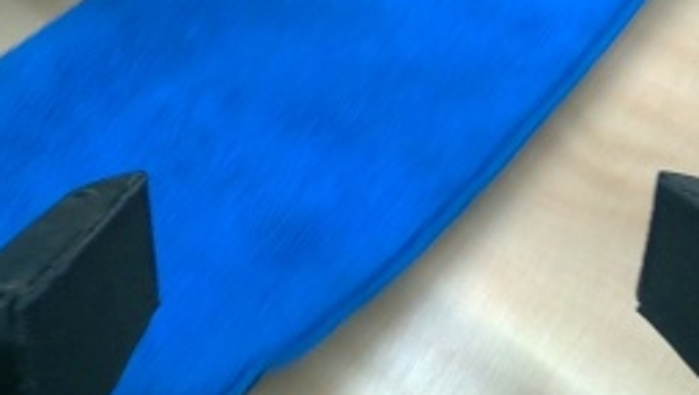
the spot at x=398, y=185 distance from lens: 16.3 centimetres
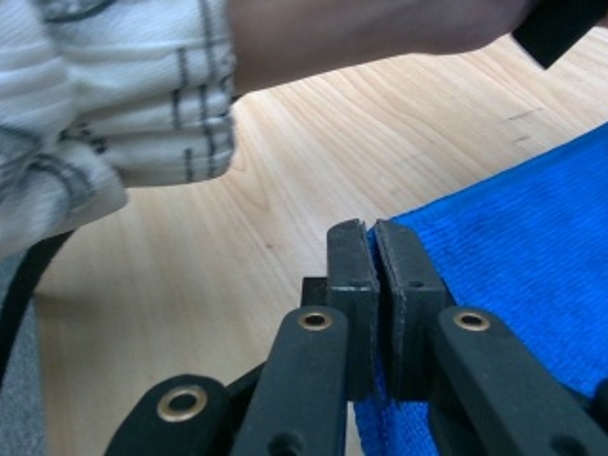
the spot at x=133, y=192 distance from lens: 26.6 centimetres
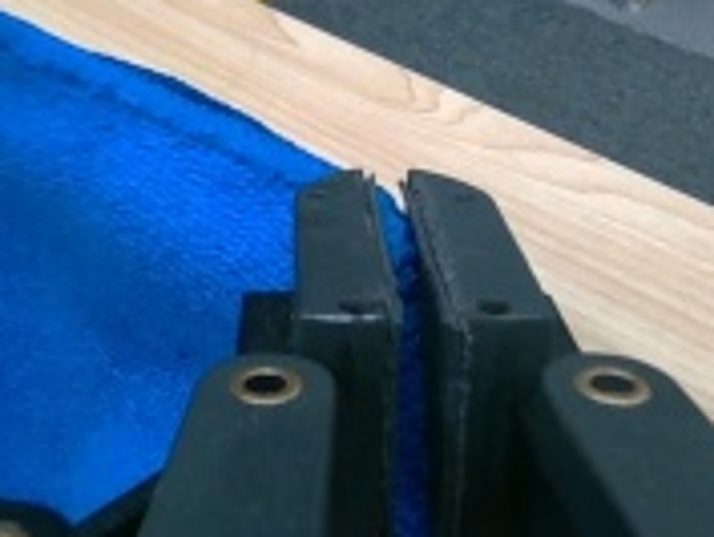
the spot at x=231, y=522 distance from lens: 5.5 centimetres
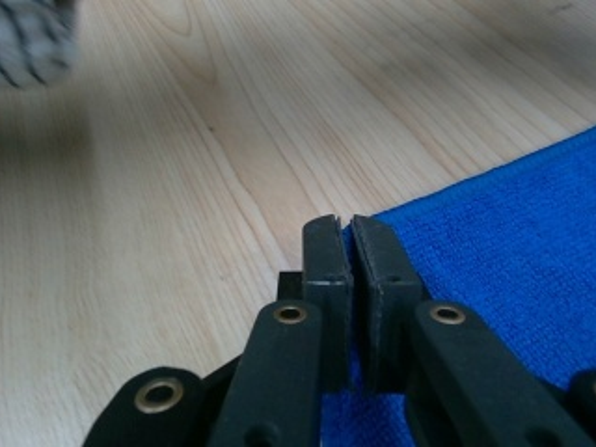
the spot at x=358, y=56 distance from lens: 18.4 centimetres
